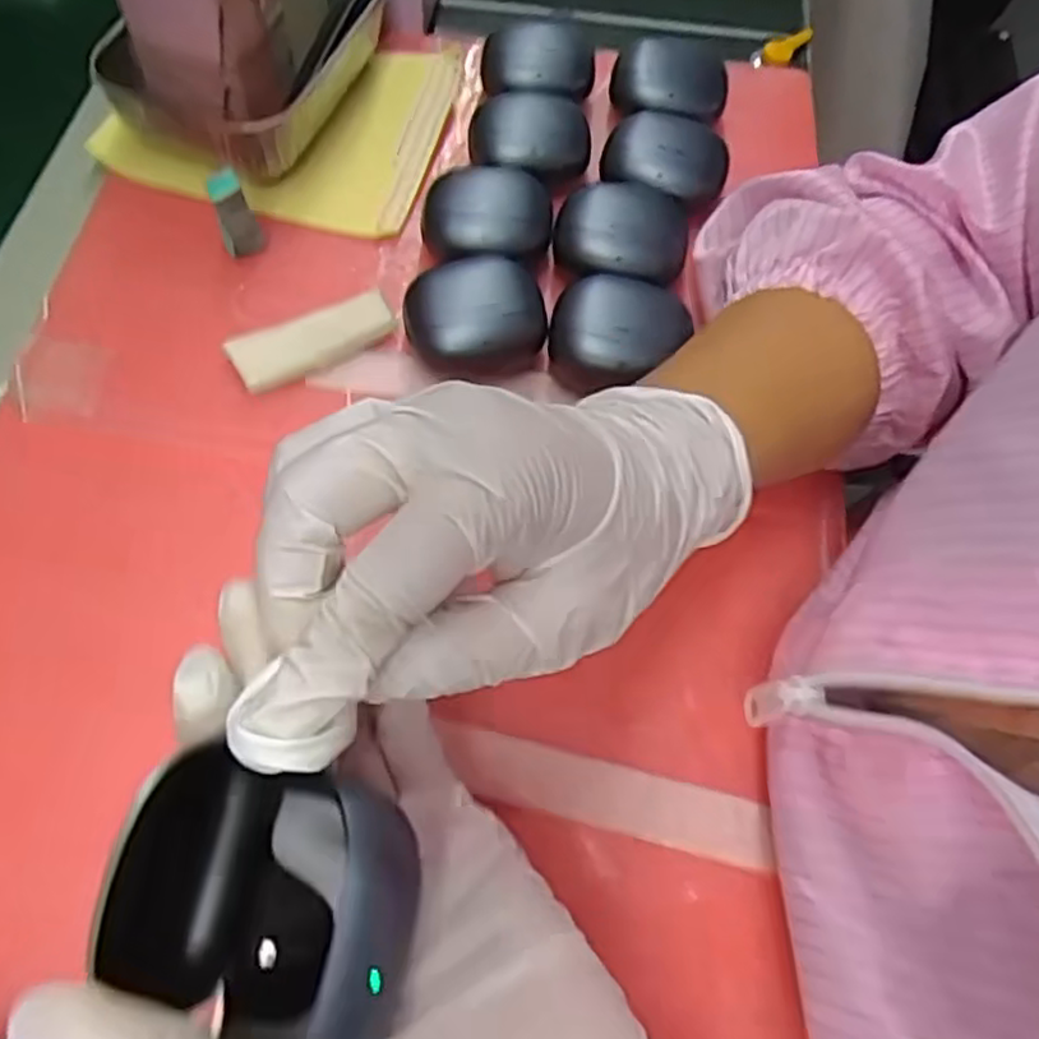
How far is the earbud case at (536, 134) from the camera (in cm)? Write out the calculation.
Edge pixels: (468, 140), (590, 140)
Real size ~ 5.9 cm
Size in pixels = 590 - 468 = 122 px
Focal length ~ 820 px
Distance from the camera = focal length * real size / size in pixels = 820 * 5.9 / 122 = 39.7 cm
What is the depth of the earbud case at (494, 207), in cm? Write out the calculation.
Edge pixels: (421, 213), (553, 213)
Real size ~ 5.9 cm
Size in pixels = 553 - 421 = 132 px
Distance from the camera = focal length * real size / size in pixels = 820 * 5.9 / 132 = 36.7 cm
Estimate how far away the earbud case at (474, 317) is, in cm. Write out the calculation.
Edge pixels: (402, 317), (547, 317)
Real size ~ 6.0 cm
Size in pixels = 547 - 402 = 145 px
Distance from the camera = focal length * real size / size in pixels = 820 * 6.0 / 145 = 33.9 cm
